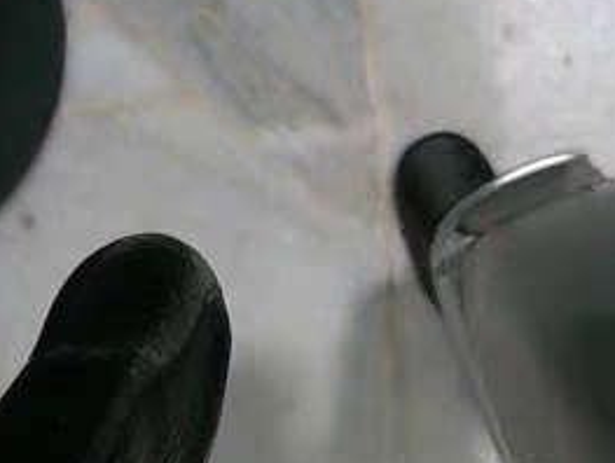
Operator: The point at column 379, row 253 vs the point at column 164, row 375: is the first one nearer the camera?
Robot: No
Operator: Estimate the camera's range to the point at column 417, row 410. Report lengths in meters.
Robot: About 0.608 m from the camera.
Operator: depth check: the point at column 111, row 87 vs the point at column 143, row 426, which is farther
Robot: The point at column 111, row 87 is the farther one.
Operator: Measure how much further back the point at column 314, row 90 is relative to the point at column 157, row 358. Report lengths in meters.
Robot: About 0.527 m.
